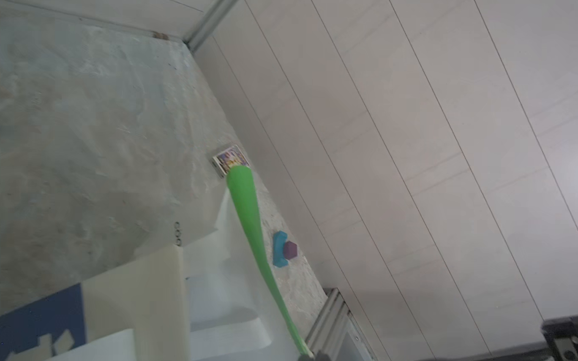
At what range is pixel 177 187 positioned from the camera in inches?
20.87

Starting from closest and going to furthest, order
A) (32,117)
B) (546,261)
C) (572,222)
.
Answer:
(32,117)
(572,222)
(546,261)

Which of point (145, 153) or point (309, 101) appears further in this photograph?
point (309, 101)

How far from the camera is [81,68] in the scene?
0.499 meters

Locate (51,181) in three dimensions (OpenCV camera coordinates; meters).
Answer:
(-0.303, 0.003, 0.393)

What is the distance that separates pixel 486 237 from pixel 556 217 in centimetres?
12.6

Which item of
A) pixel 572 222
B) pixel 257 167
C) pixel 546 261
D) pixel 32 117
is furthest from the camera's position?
pixel 257 167

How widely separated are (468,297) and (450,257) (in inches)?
4.08

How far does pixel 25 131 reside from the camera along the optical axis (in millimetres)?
400

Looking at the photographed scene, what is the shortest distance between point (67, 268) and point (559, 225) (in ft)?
2.657

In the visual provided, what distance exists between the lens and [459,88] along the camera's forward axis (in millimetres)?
530

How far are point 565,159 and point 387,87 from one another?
0.351 metres

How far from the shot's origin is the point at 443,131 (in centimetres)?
56.0

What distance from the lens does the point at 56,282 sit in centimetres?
34.8

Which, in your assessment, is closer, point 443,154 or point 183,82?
point 443,154

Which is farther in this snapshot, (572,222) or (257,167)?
(257,167)

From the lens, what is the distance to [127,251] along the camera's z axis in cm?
42.1

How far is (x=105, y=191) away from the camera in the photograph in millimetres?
437

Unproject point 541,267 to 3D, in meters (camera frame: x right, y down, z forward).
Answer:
(0.525, 0.169, 0.531)

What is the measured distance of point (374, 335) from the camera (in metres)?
0.751

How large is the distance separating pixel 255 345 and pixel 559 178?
605 mm

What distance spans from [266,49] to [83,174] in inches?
17.76

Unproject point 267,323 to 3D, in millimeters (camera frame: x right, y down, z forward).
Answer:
(-18, 117, 242)
